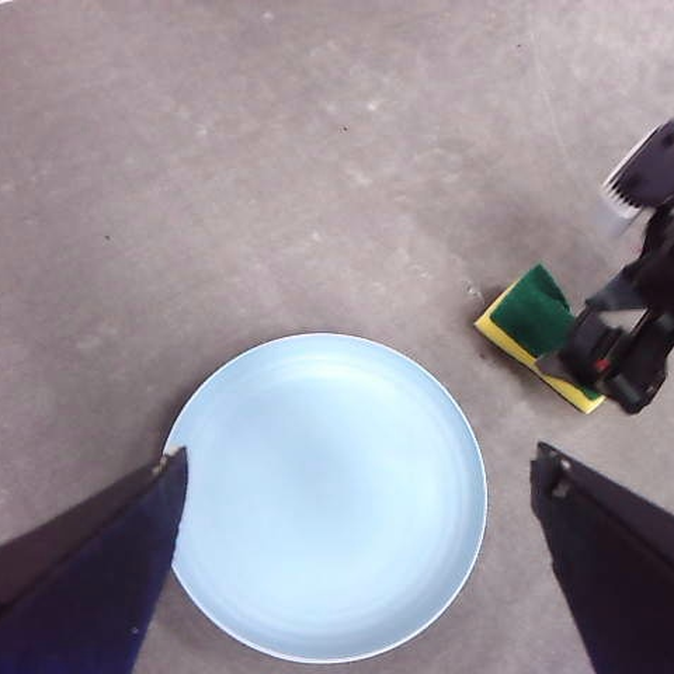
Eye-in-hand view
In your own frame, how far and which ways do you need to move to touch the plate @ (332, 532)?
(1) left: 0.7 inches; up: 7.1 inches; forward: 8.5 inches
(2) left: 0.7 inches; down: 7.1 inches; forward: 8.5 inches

2

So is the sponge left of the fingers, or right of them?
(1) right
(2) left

1

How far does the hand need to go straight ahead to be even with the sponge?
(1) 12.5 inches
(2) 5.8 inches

1

